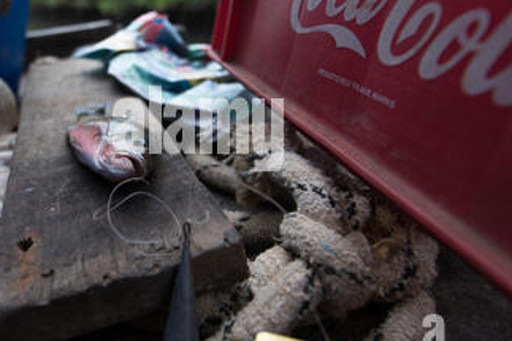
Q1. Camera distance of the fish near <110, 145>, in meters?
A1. Around 0.393 m.

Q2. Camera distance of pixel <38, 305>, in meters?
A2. Around 0.286 m.

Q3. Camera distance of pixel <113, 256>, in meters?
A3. Around 0.319 m.

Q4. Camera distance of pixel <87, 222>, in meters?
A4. Around 0.348 m.

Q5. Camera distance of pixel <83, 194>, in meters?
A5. Around 0.379 m.

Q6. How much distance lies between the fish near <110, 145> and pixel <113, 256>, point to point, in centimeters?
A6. Roughly 10.9 cm.

